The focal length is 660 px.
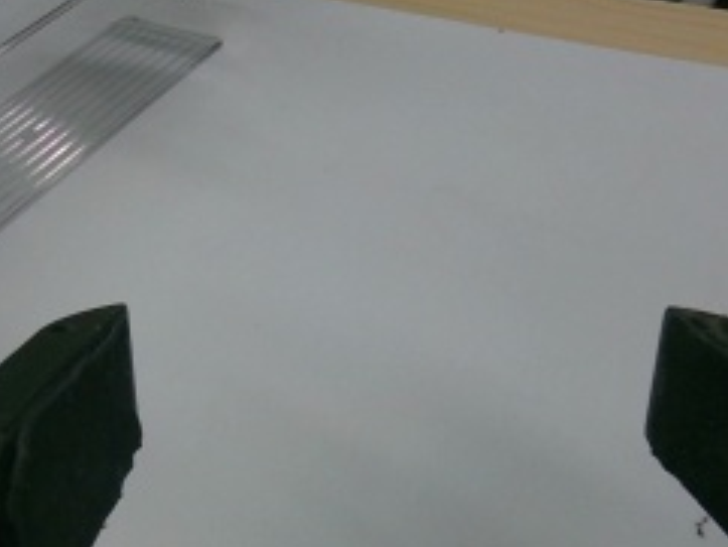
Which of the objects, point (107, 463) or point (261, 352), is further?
point (261, 352)

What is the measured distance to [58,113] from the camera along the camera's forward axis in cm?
38.1

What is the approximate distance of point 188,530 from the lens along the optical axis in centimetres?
21.0

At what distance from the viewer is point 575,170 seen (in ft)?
0.989

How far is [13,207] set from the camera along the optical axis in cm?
32.9

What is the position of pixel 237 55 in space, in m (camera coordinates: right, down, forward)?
(-0.077, -0.132, 0.400)

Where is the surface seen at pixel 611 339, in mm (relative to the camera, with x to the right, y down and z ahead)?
(90, 24, 242)

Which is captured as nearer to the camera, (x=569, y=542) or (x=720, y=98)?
(x=569, y=542)

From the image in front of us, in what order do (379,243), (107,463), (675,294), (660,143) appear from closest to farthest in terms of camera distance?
(107,463), (675,294), (379,243), (660,143)

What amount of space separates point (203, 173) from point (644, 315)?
0.213 metres

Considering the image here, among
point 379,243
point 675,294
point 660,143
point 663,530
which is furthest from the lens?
point 660,143

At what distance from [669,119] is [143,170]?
259mm

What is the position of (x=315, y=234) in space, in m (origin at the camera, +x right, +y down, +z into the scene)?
(-0.022, -0.017, 0.293)

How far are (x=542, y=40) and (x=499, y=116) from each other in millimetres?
72

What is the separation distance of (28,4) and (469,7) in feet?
1.059

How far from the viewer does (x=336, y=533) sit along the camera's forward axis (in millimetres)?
205

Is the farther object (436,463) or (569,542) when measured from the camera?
(436,463)

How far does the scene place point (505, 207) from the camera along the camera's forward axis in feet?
0.956

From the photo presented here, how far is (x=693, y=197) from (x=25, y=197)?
12.50 inches

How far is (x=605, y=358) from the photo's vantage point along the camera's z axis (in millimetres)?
237

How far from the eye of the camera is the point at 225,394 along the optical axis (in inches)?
9.59

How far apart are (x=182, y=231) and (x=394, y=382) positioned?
0.426 feet

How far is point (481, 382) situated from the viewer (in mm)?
236
